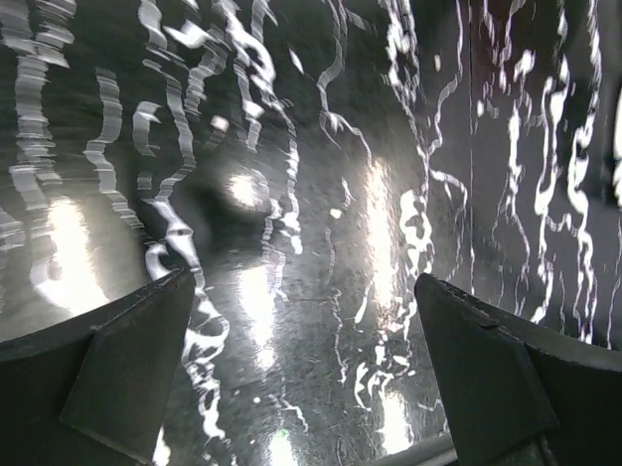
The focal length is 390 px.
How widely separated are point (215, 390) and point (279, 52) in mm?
209

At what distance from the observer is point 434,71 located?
0.264m

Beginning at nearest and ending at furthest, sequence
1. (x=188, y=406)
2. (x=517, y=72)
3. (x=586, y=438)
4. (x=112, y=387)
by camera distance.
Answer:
(x=586, y=438) < (x=112, y=387) < (x=188, y=406) < (x=517, y=72)

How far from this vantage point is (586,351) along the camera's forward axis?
7.1 cm

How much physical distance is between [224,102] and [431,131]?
143mm

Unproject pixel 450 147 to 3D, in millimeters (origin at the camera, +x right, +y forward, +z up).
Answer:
(100, 278, 61)

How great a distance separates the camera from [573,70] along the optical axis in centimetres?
31.1

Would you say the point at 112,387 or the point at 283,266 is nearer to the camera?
the point at 112,387

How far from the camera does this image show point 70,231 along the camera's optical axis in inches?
7.86

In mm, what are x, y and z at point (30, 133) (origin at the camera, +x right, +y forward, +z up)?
(-137, 187, 49)

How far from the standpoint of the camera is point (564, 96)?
312mm

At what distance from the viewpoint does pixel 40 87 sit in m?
0.186

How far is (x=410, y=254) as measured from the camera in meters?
0.279

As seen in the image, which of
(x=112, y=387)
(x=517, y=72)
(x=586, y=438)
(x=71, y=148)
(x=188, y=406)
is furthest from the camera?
(x=517, y=72)

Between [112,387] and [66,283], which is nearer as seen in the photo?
[112,387]

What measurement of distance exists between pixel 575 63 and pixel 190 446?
0.403 metres

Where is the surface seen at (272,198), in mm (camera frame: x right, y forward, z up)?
(-23, 236, 21)

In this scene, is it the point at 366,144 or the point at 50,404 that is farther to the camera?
the point at 366,144

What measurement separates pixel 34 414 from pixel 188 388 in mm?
181

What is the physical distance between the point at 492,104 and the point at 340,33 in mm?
130

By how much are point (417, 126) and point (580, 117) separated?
0.164m

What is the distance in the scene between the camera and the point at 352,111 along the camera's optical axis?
247 millimetres

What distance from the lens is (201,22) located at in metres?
0.208
